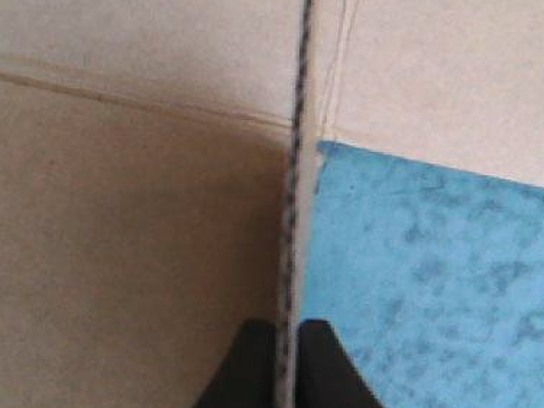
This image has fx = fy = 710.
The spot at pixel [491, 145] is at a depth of 173 mm.
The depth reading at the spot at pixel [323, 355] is 104 mm.
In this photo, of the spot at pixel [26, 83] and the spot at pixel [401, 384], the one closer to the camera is the spot at pixel [26, 83].
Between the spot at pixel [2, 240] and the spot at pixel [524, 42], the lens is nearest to the spot at pixel [2, 240].
